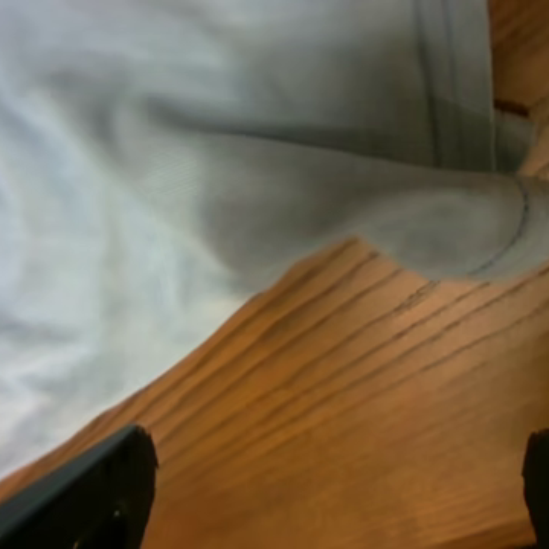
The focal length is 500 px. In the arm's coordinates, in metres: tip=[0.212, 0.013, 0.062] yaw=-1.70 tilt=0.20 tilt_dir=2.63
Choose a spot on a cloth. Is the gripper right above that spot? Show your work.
Cloth: at (121, 150)
Going straight down, the gripper lands at: (358, 243)
Gap right in the image: about -0.069 m
Gap up in the image: about 0.029 m
Image right, in the arm's axes = (cos(yaw), sin(yaw)) = (cos(-1.70), sin(-1.70)) = (-0.129, -0.992)
Image up, in the arm's axes = (-sin(yaw), cos(yaw)) = (0.992, -0.129)
Move = gap right * image right + gap up * image up = -0.069 * (-0.129, -0.992) + 0.029 * (0.992, -0.129) = (0.038, 0.065) m
Goal = tip + move = (0.212, 0.013) + (0.038, 0.065) = (0.250, 0.078) m
Distance to move = sqrt(0.038^2 + 0.065^2) = 0.075 m
Lined up (within 0.02 m)? 0.075 >= 0.02, so no
